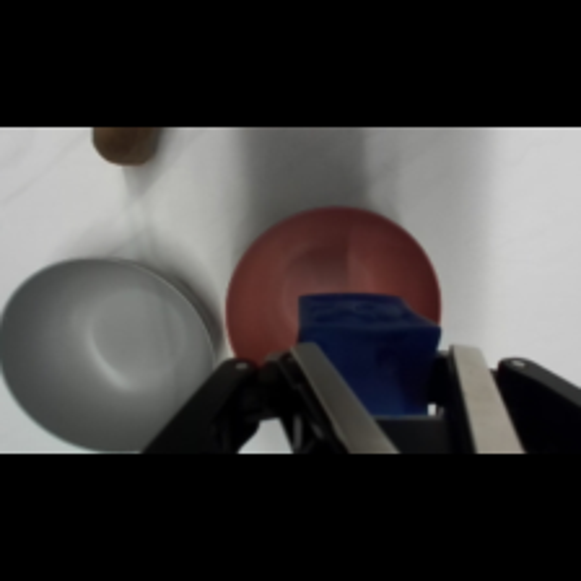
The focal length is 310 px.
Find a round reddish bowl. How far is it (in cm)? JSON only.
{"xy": [322, 250], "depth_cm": 29.1}
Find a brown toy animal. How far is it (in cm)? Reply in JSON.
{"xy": [123, 146], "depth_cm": 22.5}
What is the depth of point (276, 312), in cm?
30.3
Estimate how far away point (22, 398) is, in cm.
26.8
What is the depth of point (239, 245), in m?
0.296
